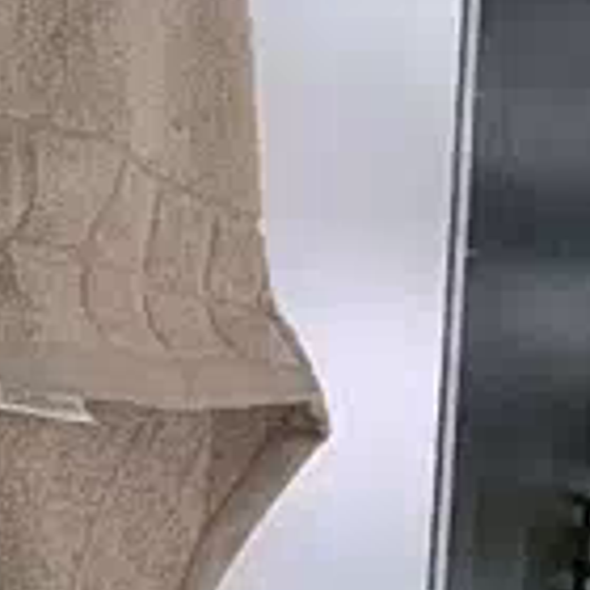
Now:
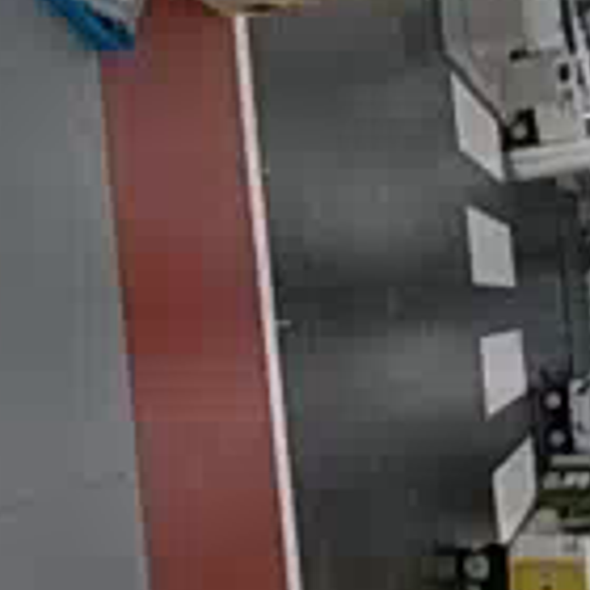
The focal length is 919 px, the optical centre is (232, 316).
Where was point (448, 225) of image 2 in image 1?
out of view
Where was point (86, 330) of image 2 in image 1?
hidden
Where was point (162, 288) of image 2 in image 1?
hidden
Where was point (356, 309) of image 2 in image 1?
[535, 247]
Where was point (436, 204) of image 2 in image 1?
out of view
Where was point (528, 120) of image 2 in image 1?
out of view
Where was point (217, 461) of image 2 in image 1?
hidden
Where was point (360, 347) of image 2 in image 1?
[532, 286]
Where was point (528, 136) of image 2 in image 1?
out of view
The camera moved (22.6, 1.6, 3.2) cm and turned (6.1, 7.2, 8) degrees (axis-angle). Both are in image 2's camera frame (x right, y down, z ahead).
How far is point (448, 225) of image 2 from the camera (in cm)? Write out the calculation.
Same point in image 1: out of view, so can't triangulate
Depth ≈ 580.1 cm
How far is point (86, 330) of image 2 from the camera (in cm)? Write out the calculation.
Same point in image 1: hidden, so can't triangulate
Depth ≈ 209.5 cm
